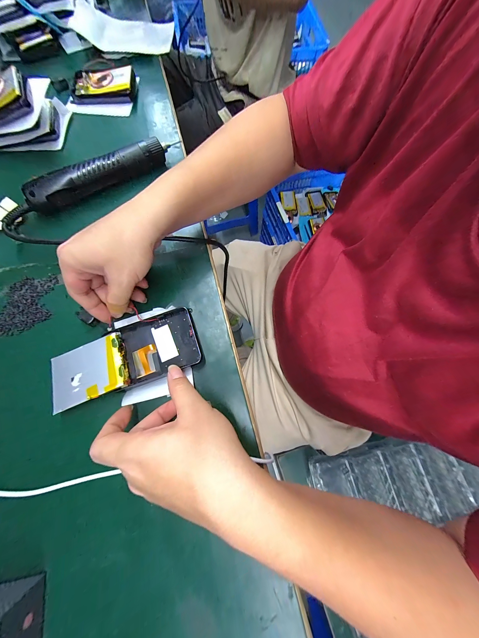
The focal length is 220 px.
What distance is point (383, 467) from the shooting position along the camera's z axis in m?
0.495

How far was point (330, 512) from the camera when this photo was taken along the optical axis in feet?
0.554

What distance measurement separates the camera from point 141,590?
19.6 cm

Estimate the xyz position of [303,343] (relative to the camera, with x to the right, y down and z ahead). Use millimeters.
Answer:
(90, 34, 309)

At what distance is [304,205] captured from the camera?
955 millimetres

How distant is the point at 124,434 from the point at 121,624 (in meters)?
0.171

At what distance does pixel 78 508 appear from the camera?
0.212 metres

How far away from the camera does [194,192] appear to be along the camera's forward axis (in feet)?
0.747

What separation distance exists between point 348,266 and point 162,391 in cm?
25.7

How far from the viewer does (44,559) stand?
0.662 feet

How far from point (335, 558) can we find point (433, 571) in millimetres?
88

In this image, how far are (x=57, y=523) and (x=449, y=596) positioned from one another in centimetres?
32.5

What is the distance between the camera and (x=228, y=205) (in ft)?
0.945

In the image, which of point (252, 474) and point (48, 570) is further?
point (48, 570)

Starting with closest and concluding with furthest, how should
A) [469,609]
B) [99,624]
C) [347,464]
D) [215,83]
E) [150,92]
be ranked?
[469,609], [99,624], [150,92], [347,464], [215,83]

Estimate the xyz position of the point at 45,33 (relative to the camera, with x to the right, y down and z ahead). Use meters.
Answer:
(-0.358, -0.526, 0.401)

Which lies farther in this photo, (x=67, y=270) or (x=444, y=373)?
(x=67, y=270)

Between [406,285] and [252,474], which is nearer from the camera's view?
[252,474]

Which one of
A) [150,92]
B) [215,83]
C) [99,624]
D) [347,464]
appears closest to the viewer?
[99,624]

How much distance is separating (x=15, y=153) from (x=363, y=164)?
0.508 meters

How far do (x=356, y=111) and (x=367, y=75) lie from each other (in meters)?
0.023

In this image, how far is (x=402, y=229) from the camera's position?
19.4 centimetres

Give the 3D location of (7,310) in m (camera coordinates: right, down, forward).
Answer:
(-0.287, -0.010, 0.269)
